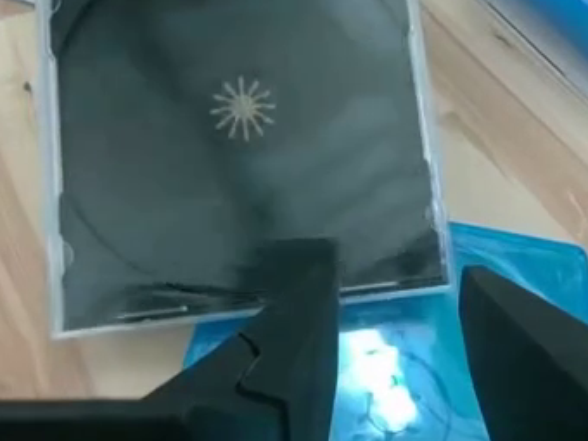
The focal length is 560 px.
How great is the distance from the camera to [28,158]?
0.751 ft

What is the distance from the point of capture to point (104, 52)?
179 mm

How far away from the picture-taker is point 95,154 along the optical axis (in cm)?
17.9

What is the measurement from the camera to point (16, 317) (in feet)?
0.639

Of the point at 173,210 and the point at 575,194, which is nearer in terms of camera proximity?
the point at 173,210

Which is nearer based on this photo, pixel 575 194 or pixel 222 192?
pixel 222 192

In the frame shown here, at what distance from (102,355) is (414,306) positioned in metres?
0.102

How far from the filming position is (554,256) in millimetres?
206

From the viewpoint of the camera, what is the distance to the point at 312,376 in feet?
0.250

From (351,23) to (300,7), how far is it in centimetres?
1.8

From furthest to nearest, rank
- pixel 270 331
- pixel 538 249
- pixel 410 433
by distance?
pixel 538 249
pixel 410 433
pixel 270 331

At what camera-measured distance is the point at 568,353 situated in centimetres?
6.7

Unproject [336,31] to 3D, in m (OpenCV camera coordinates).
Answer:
(0.014, -0.063, 0.184)

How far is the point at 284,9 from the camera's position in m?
0.183

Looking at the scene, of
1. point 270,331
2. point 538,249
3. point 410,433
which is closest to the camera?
point 270,331

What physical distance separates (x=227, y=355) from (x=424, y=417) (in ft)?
0.385

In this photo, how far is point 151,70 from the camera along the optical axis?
18.1cm

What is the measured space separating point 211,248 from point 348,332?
5.1cm

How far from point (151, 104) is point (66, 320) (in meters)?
0.070

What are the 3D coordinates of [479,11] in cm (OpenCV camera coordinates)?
(10.1, -11.4, 29.4)

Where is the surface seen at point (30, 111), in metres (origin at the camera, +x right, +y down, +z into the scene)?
(-0.108, -0.045, 0.241)

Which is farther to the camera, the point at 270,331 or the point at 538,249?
the point at 538,249

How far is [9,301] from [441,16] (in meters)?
0.238
